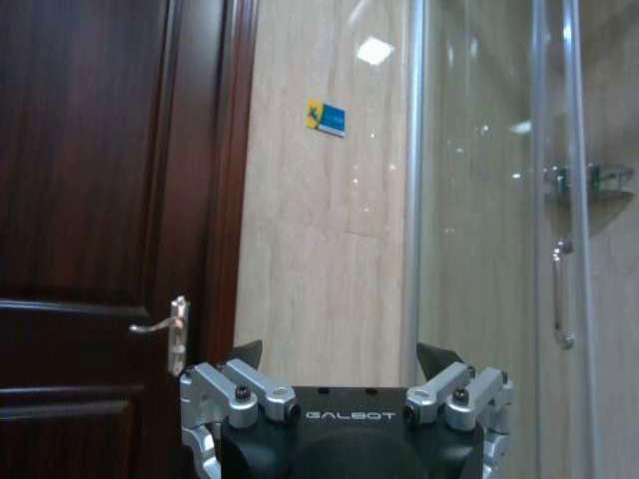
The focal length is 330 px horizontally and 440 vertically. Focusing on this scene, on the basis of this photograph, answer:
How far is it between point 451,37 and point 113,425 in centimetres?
119.7

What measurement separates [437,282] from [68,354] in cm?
91.7

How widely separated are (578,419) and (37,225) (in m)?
1.13

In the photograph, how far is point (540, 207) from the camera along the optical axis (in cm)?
65.9

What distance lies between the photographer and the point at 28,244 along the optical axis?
70.8 centimetres

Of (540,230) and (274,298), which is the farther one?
(274,298)

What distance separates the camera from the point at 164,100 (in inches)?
32.53

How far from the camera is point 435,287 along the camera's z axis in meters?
0.92

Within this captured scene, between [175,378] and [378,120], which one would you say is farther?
[378,120]

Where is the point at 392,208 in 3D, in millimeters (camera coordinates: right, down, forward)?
(204, -76, 978)

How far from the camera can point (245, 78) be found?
81.3 cm

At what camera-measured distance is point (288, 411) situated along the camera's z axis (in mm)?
129

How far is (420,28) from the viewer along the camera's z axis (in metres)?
1.04

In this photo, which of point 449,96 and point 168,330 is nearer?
point 168,330

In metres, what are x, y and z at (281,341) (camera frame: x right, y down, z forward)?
(-0.110, 0.188, 0.813)

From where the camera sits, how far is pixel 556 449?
0.60 meters

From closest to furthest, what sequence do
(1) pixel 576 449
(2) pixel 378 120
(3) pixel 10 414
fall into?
1. (1) pixel 576 449
2. (3) pixel 10 414
3. (2) pixel 378 120

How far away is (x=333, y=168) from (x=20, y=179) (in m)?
0.72

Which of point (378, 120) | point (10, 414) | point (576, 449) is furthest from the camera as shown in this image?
point (378, 120)

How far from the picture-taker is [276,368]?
0.81m

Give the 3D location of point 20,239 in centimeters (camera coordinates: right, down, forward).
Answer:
(-66.2, -0.2, 70.3)

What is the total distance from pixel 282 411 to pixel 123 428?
81.0 cm

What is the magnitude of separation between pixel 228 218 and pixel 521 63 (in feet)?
2.37
